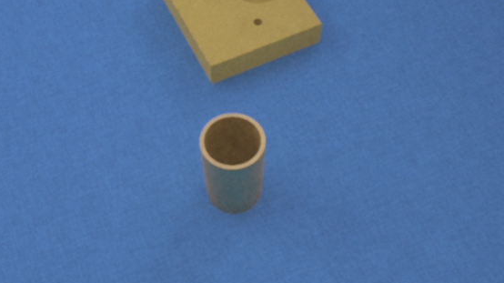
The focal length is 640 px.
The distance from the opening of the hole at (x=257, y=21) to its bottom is 0.8 centimeters.
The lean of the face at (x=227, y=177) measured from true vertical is 0°.
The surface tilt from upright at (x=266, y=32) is 90°.
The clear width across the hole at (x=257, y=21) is 0.8 centimeters.
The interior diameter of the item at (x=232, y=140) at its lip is 4.0 centimeters.
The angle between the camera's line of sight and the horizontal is 58°.
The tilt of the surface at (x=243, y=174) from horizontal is 90°.
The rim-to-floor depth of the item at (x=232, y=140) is 6.8 centimeters.
